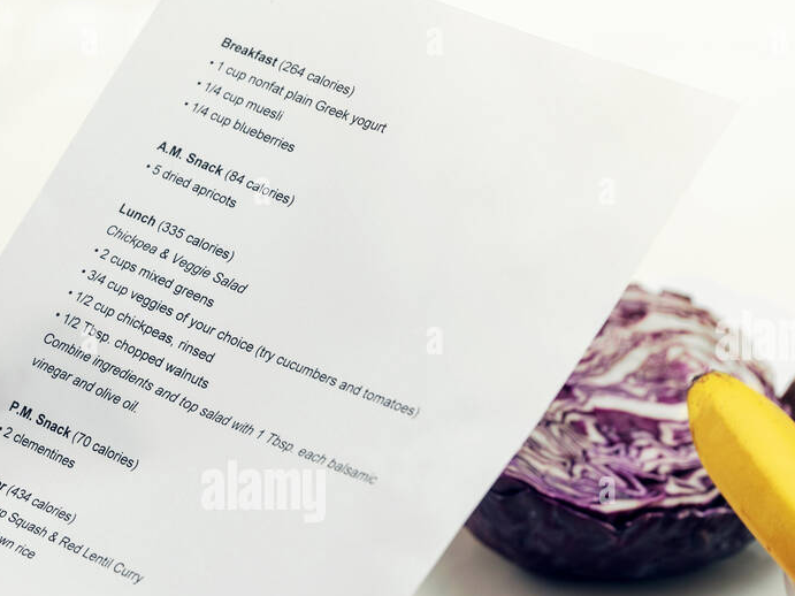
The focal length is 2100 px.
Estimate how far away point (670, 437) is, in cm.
89.2
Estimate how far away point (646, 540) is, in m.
0.86
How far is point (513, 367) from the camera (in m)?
0.76
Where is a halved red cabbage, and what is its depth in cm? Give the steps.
Pixel: (626, 455)
Endpoints: (548, 575), (716, 320)
Size in the image = √((716 − 548)² + (575 − 320)²) = 305 px
Physical size ≈ 12.8 cm
Distance from the camera = focal length × physical size ÷ size in the image = 2100 × 12.8 ÷ 305 = 88.1 cm
